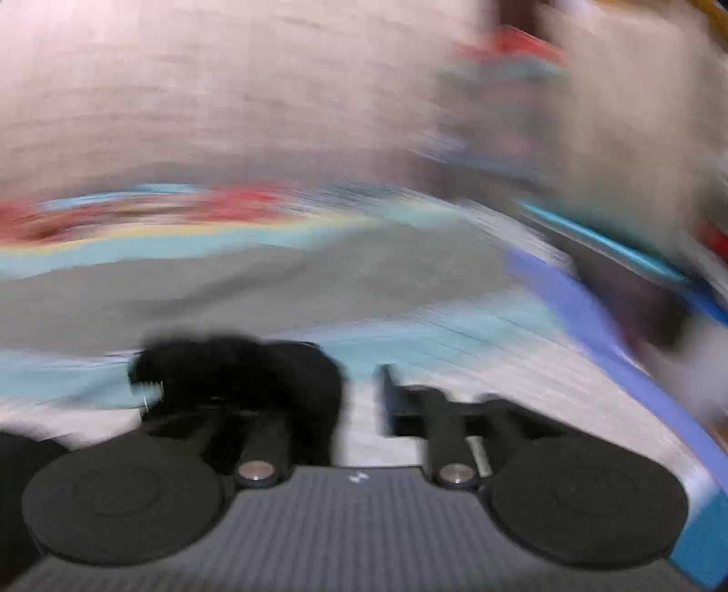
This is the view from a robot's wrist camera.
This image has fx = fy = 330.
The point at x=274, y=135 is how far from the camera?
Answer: About 43.8 inches
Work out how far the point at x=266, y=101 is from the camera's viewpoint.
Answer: About 41.3 inches
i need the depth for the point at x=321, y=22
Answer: About 37.2 inches
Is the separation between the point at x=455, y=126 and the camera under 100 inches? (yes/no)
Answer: Yes
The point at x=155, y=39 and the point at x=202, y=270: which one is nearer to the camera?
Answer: The point at x=202, y=270
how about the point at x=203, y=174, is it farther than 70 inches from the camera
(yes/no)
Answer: No
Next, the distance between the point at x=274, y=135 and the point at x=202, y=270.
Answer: About 29.2 inches
